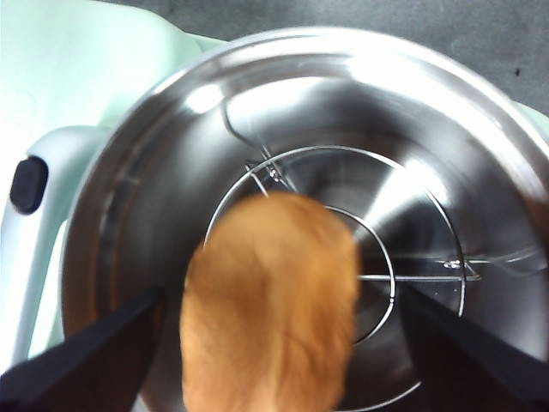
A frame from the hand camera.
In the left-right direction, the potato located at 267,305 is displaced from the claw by 5 mm to the left.
